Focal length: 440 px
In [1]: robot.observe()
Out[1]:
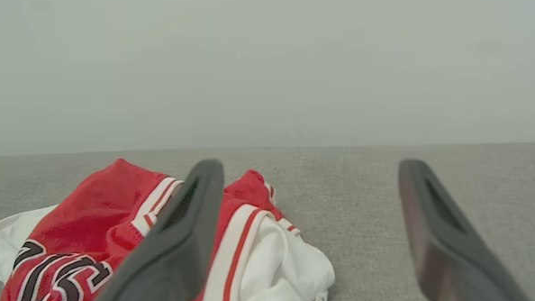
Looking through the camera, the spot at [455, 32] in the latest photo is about fifty-nine centimetres away.
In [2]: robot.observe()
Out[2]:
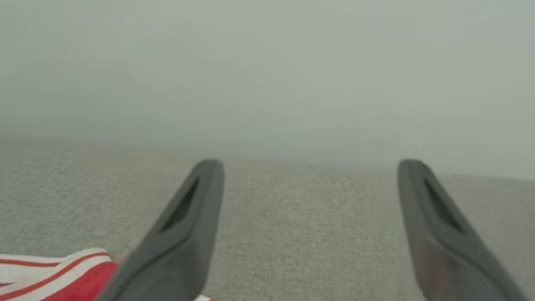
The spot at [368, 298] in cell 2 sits twenty-five centimetres from the camera.
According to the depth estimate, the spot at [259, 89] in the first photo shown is sixty-nine centimetres from the camera.
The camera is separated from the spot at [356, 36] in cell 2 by fifty-two centimetres.
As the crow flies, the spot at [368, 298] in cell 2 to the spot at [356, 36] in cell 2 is thirty-six centimetres.
